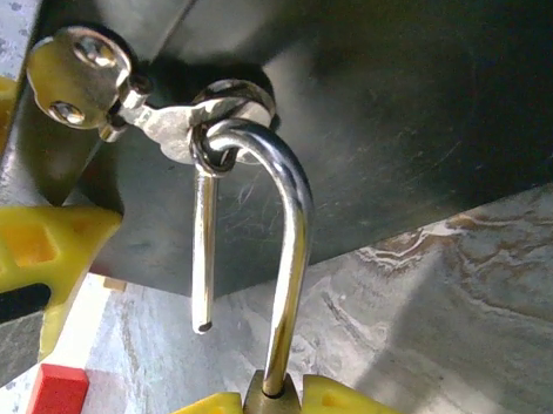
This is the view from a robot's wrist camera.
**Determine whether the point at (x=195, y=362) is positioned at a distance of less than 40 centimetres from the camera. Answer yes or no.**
Yes

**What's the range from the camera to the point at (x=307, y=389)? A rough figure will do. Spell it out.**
Eight centimetres

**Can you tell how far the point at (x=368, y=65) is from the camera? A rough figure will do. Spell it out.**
Six centimetres

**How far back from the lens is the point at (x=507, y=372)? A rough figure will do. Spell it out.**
Eight centimetres

